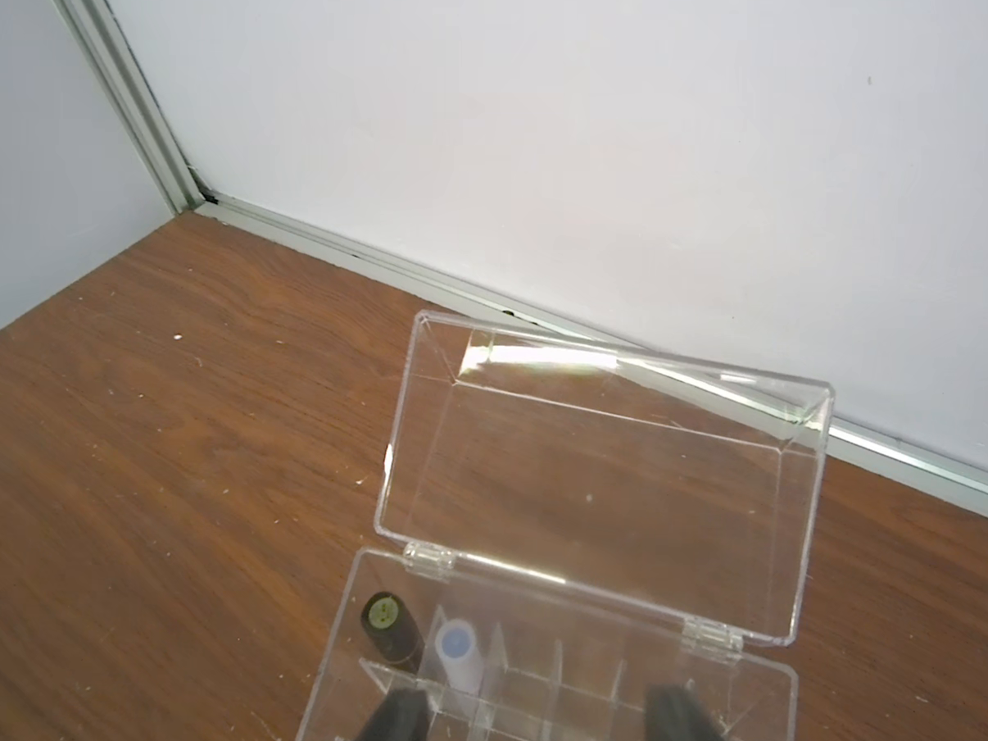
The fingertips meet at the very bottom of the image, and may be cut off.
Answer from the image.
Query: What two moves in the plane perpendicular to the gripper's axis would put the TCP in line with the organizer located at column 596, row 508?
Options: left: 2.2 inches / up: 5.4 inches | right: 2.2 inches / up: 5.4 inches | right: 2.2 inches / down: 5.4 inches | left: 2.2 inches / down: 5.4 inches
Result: right: 2.2 inches / down: 5.4 inches
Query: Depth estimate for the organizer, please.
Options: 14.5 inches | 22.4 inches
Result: 14.5 inches
